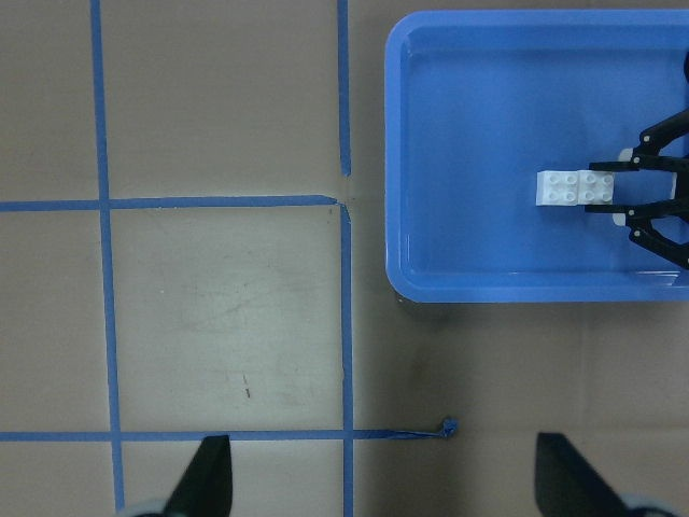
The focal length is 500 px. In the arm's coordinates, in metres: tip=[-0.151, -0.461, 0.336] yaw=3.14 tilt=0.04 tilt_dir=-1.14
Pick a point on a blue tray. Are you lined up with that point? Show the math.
Blue tray: pixel (501, 96)
Going straight down, the gripper lands at: (365, 292)
Offset right in the picture ≈ 0.134 m
Offset up in the picture ≈ 0.191 m
Picture right, in the arm's axes = (cos(yaw), sin(yaw)) = (cos(3.14), sin(3.14)) = (-1.000, 0.002)
Picture up, in the arm's axes = (-sin(yaw), cos(yaw)) = (-0.002, -1.000)
Move = offset right × picture right + offset up × picture up = 0.134 × (-1.000, 0.002) + 0.191 × (-0.002, -1.000) = (-0.134, -0.191) m
Goal = tip + move = (-0.151, -0.461) + (-0.134, -0.191) = (-0.285, -0.652) m
Length of the move = √((-0.134)² + (-0.191)²) = 0.233 m
Lined up (within 0.02 m)? 0.233 ≥ 0.02, so no
